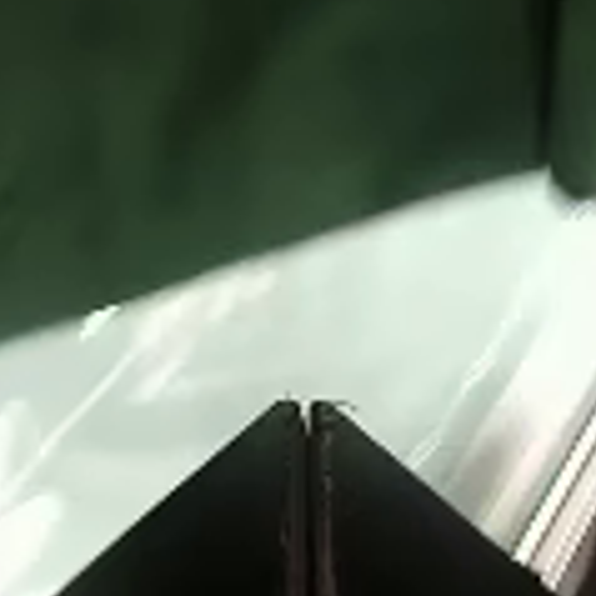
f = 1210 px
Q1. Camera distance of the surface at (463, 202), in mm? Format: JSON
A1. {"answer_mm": 359}

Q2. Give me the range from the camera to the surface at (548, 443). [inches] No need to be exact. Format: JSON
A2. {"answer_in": 17}

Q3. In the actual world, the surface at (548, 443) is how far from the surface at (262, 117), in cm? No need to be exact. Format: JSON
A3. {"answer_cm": 20}

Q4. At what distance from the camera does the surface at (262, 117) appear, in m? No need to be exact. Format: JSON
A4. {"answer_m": 0.28}

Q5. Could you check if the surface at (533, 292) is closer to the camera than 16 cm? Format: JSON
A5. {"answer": false}

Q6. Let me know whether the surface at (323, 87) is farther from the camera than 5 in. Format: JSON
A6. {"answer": true}

